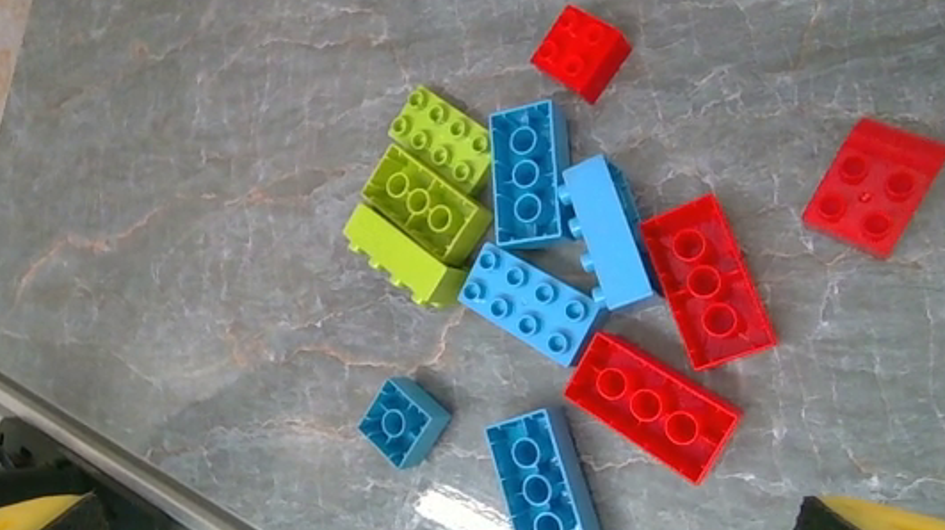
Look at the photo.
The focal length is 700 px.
From the image, estimate how long the red lego near <883, 173> really is. In centimeters, please.
4.5 centimeters.
Tell me which of the blue brick near <547, 493> and the red lego near <883, 173> is more distant from the lens.
The blue brick.
